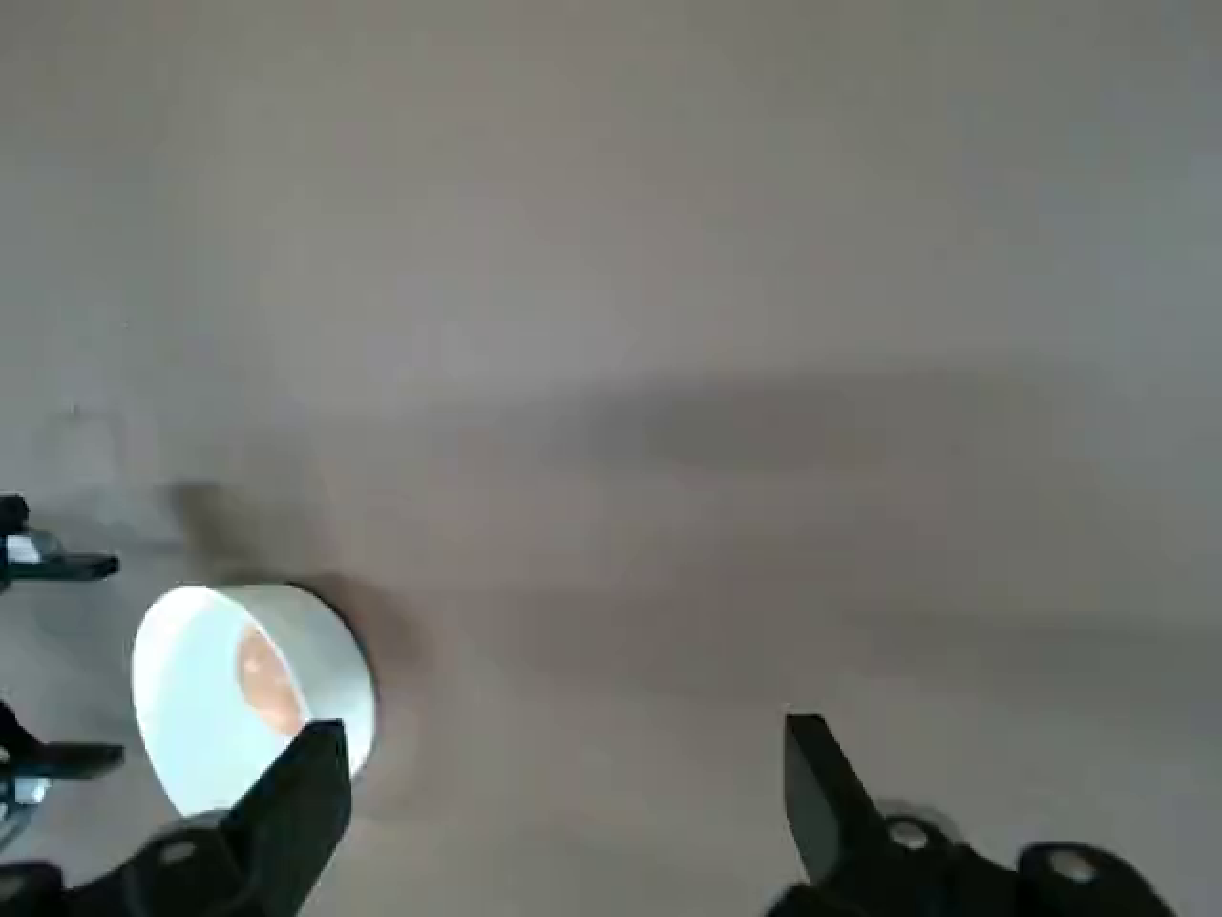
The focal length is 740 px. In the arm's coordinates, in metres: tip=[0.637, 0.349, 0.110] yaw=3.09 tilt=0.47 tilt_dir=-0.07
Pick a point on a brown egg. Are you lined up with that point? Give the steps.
Brown egg: at (264, 682)
Spot straight below the gripper: (739, 586)
Error right in the image ~ -0.247 m
Error up in the image ~ -0.080 m
Image right, in the arm's axes = (cos(yaw), sin(yaw)) = (cos(3.09), sin(3.09)) = (-0.999, 0.052)
Image up, in the arm's axes = (-sin(yaw), cos(yaw)) = (-0.052, -0.999)
Move = error right * image right + error up * image up = -0.247 * (-0.999, 0.052) + (-0.080) * (-0.052, -0.999) = (0.251, 0.067) m
Goal = tip + move = (0.637, 0.349) + (0.251, 0.067) = (0.888, 0.416) m
Distance to move = sqrt(0.251**2 + 0.067**2) = 0.260 m
Lined up (within 0.02 m)? 0.260 >= 0.02, so no
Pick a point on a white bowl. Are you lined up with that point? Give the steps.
White bowl: at (210, 744)
Spot straight below the gripper: (739, 586)
Error right in the image ~ -0.275 m
Error up in the image ~ -0.113 m
Image right, in the arm's axes = (cos(yaw), sin(yaw)) = (cos(3.09), sin(3.09)) = (-0.999, 0.052)
Image up, in the arm's axes = (-sin(yaw), cos(yaw)) = (-0.052, -0.999)
Move = error right * image right + error up * image up = -0.275 * (-0.999, 0.052) + (-0.113) * (-0.052, -0.999) = (0.281, 0.099) m
Goal = tip + move = (0.637, 0.349) + (0.281, 0.099) = (0.918, 0.448) m
Distance to move = sqrt(0.281**2 + 0.099**2) = 0.298 m
Lined up (within 0.02 m)? 0.298 >= 0.02, so no
